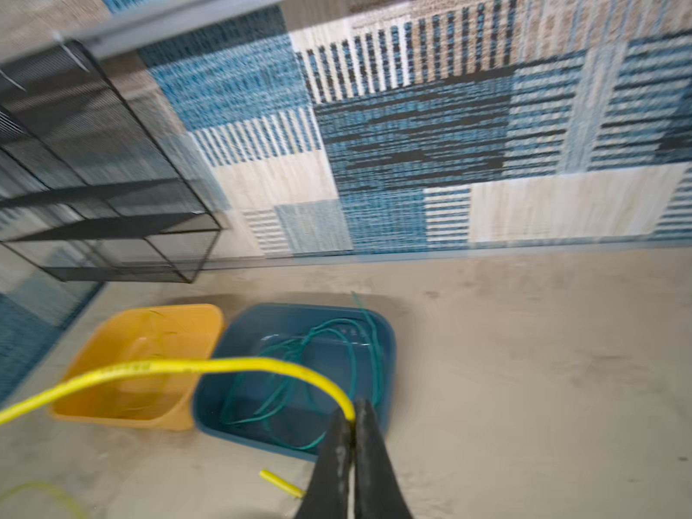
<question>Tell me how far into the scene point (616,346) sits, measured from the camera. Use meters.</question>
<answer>0.339 meters</answer>
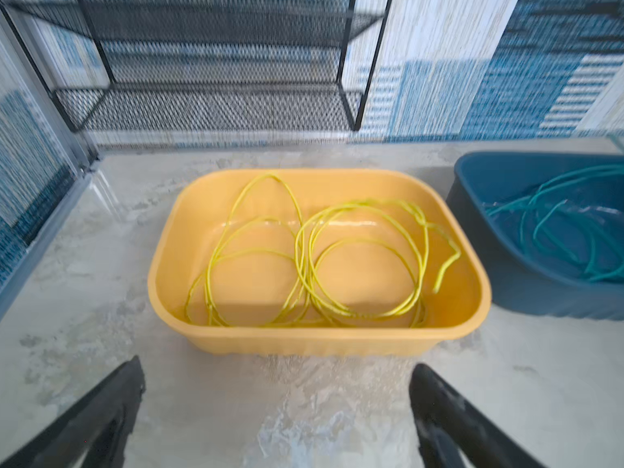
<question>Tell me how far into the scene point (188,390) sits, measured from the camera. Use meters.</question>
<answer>0.201 meters</answer>
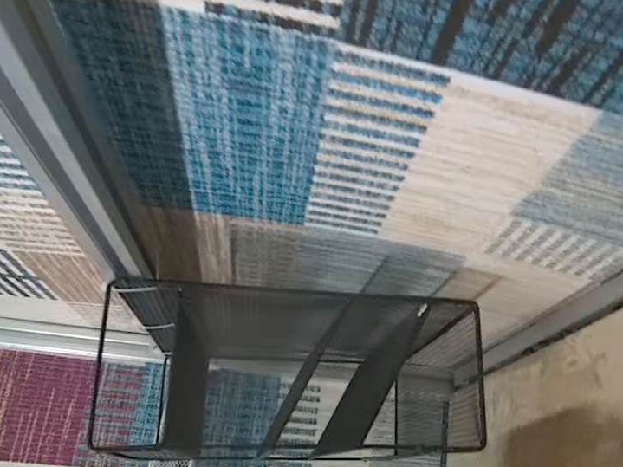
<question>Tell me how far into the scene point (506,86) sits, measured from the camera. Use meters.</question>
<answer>0.295 meters</answer>
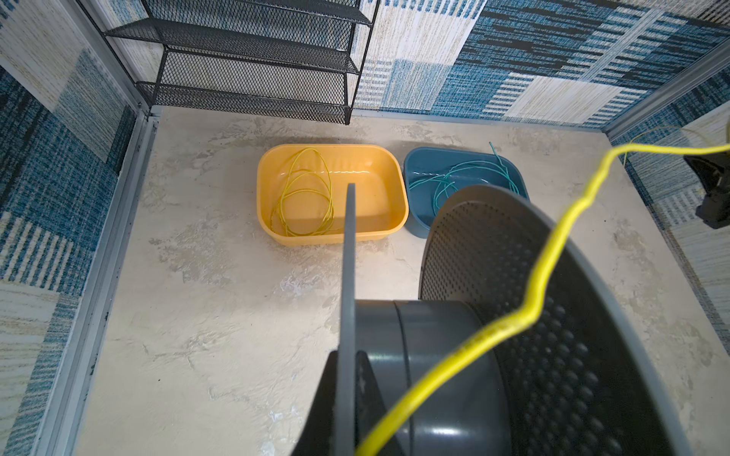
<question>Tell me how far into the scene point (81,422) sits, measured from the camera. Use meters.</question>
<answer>0.313 meters</answer>
